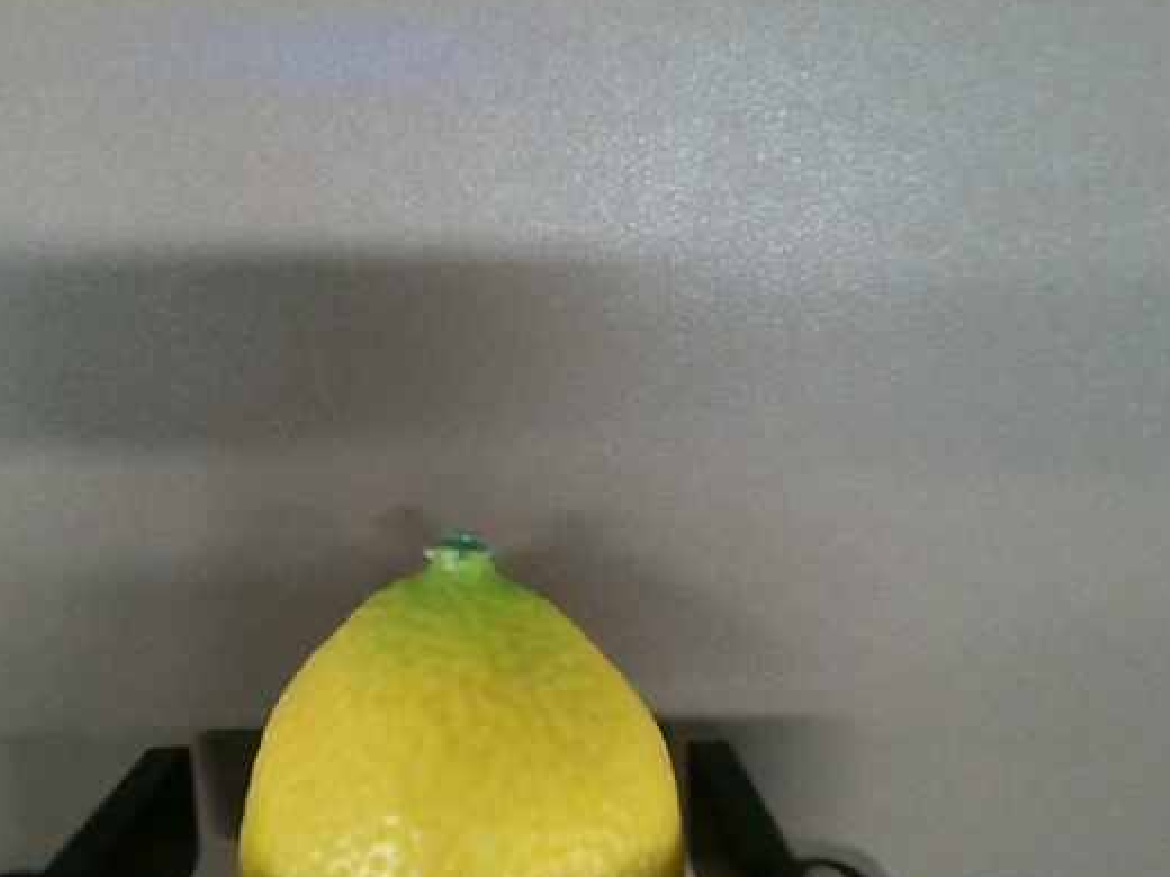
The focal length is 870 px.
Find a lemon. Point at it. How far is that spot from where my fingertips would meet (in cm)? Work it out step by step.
Where the fingertips would meet: at (443, 759), depth ~ 16.4 cm
Lemon: at (462, 808), depth ~ 9.6 cm
Ahead = object depth - fingertip depth = 9.6 - 16.4 = -6.8 cm
Right of the fingertips ~ 0.7 cm
Down from the fingertips ~ -1.9 cm
Straight-line distance = sqrt(ahead**2 + right**2 + down**2) = sqrt((-6.8)**2 + 0.7**2 + (-1.9)**2) = 7.1 cm
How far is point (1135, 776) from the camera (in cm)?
14.7
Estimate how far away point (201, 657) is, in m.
0.14
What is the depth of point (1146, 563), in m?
0.14
